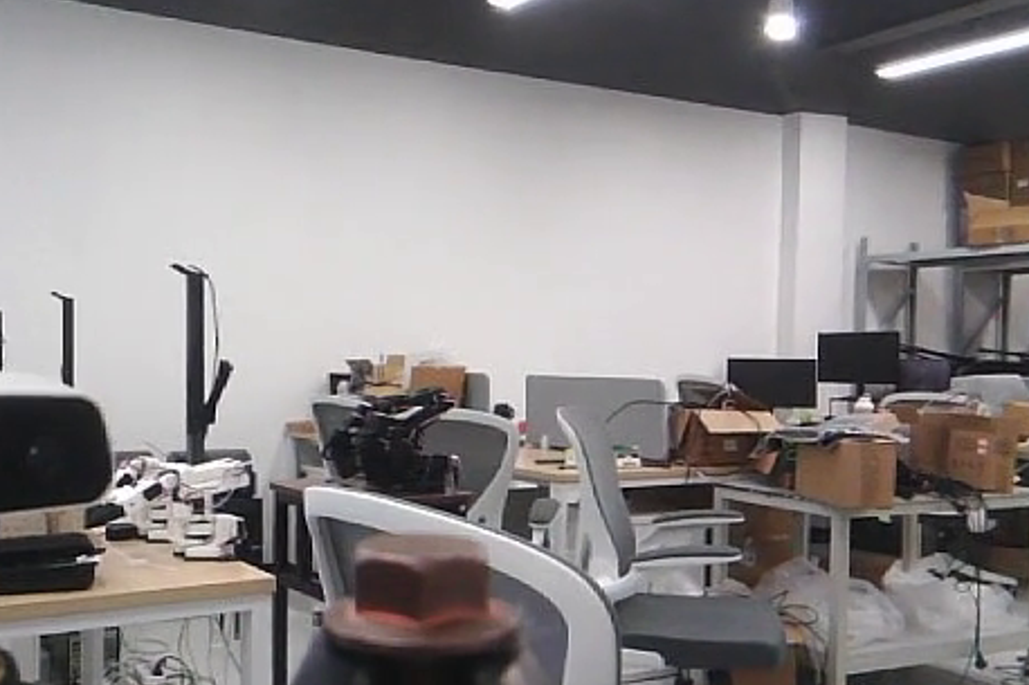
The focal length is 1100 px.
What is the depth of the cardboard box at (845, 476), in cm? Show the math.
Actual size: about 20.9 cm
Edges: (845, 441), (845, 508)
Apparent size = 508 - 441 = 67 px
Depth = focal length * actual size / apparent size = 1100 * 20.9 / 67 = 343.1 cm
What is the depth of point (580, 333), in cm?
599.3
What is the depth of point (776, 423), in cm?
381.6
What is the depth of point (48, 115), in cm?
461.6
